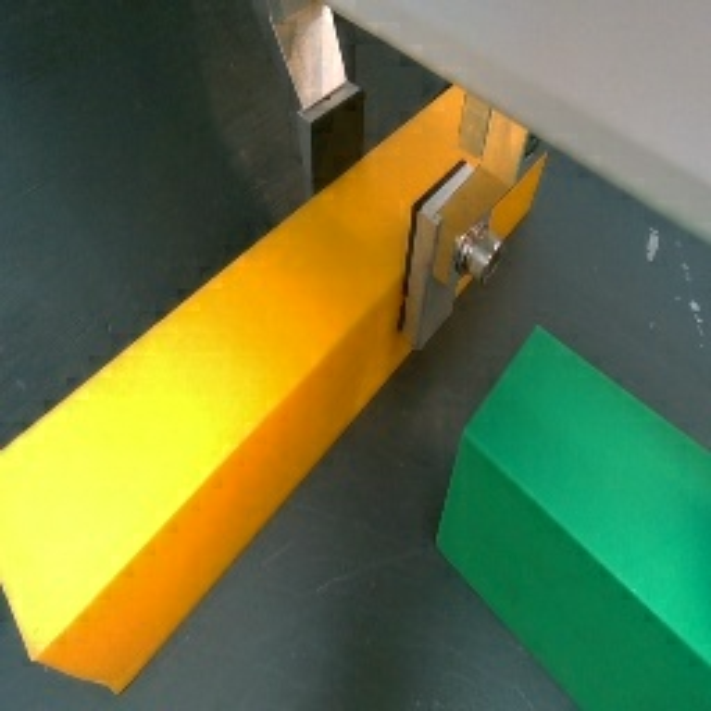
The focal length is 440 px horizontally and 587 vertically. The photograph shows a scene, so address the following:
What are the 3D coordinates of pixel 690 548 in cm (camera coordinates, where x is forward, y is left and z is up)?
(7.4, -5.9, -2.4)

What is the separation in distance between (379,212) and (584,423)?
7.4 cm

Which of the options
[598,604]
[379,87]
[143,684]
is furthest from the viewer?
[379,87]

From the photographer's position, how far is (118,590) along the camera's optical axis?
3.35 inches

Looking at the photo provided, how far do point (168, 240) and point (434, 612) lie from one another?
0.408 ft

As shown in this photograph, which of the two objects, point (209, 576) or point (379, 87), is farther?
point (379, 87)

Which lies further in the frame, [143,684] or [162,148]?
[162,148]

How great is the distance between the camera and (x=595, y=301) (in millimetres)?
166

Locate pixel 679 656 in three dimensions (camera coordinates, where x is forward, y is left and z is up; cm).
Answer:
(7.0, -5.4, -3.6)

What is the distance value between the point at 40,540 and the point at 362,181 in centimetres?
11.0

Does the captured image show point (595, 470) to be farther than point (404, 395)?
No

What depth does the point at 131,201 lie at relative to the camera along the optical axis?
0.480ft

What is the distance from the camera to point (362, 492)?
0.428 ft

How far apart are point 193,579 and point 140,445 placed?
31 millimetres

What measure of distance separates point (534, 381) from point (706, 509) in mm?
33

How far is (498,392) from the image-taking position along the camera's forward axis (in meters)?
0.090

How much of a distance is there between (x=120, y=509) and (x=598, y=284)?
173 millimetres

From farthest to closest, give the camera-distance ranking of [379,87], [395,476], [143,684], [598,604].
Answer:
[379,87] > [395,476] > [143,684] > [598,604]

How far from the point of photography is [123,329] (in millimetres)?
144

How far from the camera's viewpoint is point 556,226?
7.42 inches

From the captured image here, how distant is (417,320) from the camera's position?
0.124 meters

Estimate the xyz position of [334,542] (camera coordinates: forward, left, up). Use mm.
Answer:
(123, 4, -39)

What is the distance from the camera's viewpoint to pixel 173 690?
106 mm
